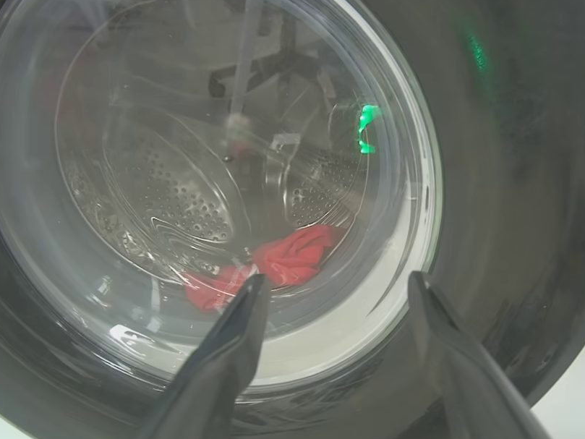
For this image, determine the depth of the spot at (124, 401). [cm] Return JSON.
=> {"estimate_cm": 31.3}
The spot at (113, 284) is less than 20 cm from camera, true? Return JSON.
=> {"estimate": false}
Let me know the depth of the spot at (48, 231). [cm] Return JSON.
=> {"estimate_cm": 31.1}
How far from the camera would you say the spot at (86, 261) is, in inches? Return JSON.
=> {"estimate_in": 13.2}
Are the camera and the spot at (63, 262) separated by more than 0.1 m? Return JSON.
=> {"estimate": true}
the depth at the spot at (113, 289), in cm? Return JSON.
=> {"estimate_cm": 34.3}
